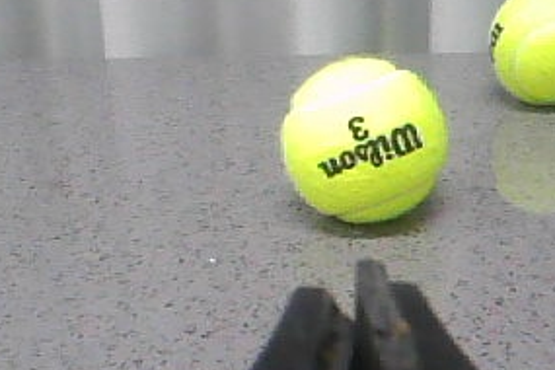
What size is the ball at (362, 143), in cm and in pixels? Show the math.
True size ~ 6.4 cm
Endpoints: (336, 217), (392, 63)
Size in the image = sqrt((392 - 336)**2 + (217 - 63)**2) = 164 px
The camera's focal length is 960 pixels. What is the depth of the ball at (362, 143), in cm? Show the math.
Distance = focal length * true size / size in the image = 960 * 6.4 / 164 = 37.5 cm
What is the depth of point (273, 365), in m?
0.092
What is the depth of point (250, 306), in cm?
32.8
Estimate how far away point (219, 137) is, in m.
0.495
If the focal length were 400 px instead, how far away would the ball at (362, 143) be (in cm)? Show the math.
Distance = focal length * true size / size in the image = 400 * 6.4 / 164 = 15.6 cm
